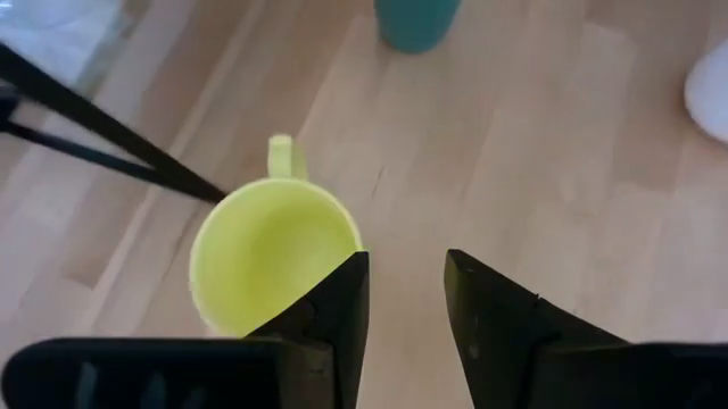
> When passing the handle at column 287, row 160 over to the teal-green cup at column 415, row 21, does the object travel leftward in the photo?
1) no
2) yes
1
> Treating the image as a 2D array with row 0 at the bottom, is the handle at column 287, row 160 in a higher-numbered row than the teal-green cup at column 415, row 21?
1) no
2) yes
1
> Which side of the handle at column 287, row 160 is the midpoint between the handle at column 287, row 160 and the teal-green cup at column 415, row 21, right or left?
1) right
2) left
1
